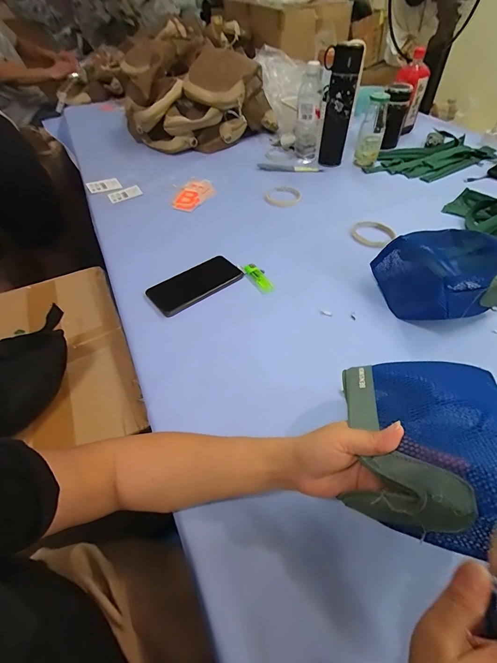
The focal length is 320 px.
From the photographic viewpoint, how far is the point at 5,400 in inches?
16.45

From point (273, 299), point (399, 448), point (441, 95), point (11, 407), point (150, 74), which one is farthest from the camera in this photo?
point (441, 95)

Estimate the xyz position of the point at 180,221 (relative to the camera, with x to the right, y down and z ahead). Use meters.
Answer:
(-0.169, -0.272, 0.796)

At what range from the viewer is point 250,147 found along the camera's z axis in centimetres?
103.1

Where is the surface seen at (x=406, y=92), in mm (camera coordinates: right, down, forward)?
(427, -643, 866)

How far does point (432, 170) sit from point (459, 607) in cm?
98.0

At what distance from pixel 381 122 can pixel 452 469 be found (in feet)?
2.989

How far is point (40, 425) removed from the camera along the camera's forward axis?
464 millimetres

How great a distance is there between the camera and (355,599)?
0.281 m

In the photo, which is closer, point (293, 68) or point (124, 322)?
point (124, 322)

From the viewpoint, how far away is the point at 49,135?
4.515 feet

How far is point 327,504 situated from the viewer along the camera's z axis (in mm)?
328

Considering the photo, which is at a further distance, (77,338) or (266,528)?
(77,338)

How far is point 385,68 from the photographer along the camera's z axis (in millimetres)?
1800

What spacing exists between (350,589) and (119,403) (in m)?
0.365

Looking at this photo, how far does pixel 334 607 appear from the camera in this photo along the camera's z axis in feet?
0.923

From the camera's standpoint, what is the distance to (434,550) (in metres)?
0.279

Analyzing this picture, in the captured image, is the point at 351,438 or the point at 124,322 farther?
the point at 124,322

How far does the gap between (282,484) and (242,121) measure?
1026 millimetres

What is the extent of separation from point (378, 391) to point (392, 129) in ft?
3.019

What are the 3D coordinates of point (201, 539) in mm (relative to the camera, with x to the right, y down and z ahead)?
(-48, 211, 326)

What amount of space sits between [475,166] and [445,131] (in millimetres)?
170

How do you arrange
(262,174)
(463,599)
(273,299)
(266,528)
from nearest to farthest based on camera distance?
(463,599)
(266,528)
(273,299)
(262,174)
